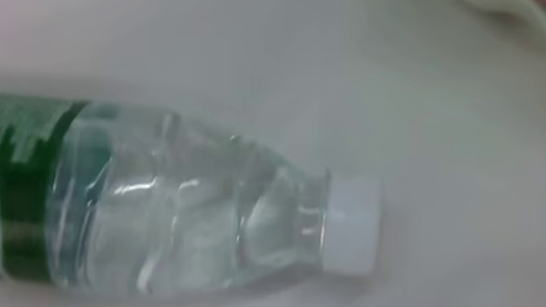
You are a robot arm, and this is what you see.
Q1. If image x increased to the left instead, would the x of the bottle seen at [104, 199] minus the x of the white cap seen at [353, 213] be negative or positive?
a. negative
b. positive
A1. b. positive

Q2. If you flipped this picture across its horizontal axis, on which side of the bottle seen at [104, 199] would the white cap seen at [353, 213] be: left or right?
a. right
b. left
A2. a. right

